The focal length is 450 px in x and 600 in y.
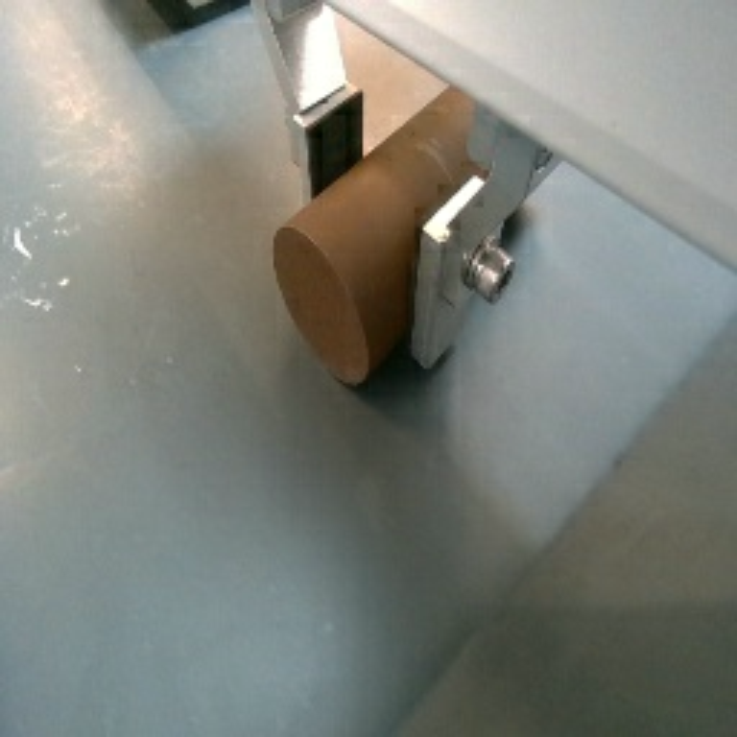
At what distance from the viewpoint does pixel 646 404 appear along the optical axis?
140mm

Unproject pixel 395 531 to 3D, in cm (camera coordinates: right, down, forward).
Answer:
(1.0, 3.3, 12.1)

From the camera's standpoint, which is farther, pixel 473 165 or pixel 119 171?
pixel 119 171

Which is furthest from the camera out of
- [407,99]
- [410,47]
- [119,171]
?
[407,99]

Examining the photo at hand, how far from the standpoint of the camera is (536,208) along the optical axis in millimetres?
178

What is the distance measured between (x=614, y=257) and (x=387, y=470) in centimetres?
10.9

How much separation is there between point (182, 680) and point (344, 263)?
0.278ft

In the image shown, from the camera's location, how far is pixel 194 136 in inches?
7.67

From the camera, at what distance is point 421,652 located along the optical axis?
0.356 ft

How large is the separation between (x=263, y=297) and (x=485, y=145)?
0.268ft

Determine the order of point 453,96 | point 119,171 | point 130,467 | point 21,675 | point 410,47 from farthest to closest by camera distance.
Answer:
point 119,171
point 453,96
point 130,467
point 21,675
point 410,47

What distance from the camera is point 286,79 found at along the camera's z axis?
127mm

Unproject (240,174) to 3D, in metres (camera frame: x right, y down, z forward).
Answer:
(-0.049, -0.060, 0.184)

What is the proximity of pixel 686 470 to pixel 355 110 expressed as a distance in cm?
11.8

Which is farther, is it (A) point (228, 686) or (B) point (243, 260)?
(B) point (243, 260)

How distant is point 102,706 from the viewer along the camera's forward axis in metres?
0.103

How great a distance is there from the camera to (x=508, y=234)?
172 millimetres

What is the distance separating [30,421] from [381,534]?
108 mm

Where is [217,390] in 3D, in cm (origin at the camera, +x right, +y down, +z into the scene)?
(-4.4, 0.5, 14.0)

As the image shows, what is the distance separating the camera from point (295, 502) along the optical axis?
125mm

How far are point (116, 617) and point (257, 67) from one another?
0.626 feet

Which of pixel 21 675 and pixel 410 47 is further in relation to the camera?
pixel 21 675

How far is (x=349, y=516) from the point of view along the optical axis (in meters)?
0.123
